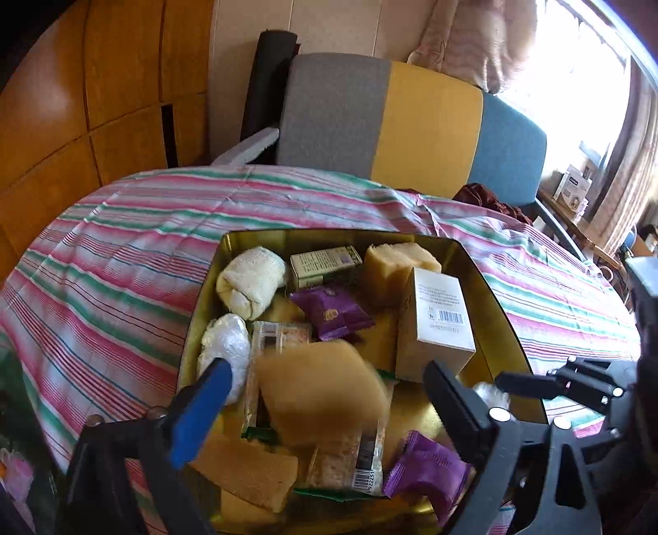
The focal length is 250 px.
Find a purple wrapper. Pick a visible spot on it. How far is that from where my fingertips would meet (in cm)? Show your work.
Where the fingertips would meet: at (326, 353), depth ≈ 13.1 cm
Purple wrapper: at (337, 316), depth ≈ 21.5 cm
Ahead = object depth − fingertip depth = 21.5 − 13.1 = 8.4 cm
Right of the fingertips ≈ 0.9 cm
Down from the fingertips ≈ -1.0 cm
Total distance = √(ahead² + right² + down²) = √(8.4² + 0.9² + (-1.0)²) = 8.5 cm
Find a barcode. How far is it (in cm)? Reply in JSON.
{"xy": [364, 478], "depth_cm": 12.2}
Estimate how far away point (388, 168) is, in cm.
85.3
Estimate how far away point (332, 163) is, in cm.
87.9
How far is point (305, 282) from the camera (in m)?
0.25
